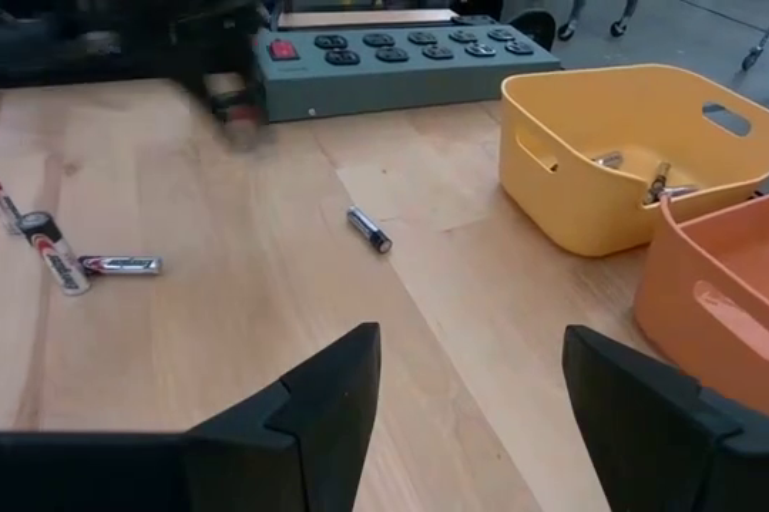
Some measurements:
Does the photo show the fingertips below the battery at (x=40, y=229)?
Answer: Yes.
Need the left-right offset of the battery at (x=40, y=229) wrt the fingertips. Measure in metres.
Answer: Just about 0.200 metres to the left.
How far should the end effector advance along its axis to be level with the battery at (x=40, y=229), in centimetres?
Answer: Around 11.6 centimetres forward.
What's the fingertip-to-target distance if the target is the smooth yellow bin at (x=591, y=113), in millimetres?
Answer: Around 345 millimetres to the smooth yellow bin at (x=591, y=113).
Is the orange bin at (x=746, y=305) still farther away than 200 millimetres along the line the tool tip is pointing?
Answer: no
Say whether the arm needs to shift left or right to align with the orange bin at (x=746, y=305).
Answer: Right, that's it.
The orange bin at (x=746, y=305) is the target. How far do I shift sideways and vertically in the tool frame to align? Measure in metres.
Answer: To center the orange bin at (x=746, y=305) on the tool axis, the gripper moves 0.125 metres to the right and 0.033 metres down.
